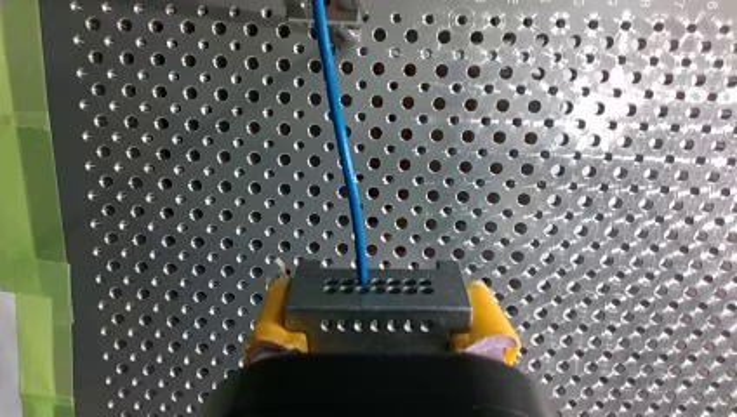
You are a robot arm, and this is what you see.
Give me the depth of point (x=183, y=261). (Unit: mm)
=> 366 millimeters
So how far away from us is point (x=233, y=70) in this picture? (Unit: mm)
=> 334 millimeters
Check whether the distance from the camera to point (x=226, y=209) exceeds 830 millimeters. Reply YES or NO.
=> NO
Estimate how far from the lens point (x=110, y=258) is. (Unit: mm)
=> 367 millimeters
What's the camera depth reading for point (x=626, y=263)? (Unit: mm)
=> 357 millimeters
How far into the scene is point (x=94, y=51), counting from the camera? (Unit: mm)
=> 334 millimeters
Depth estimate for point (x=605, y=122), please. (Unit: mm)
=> 335 millimeters
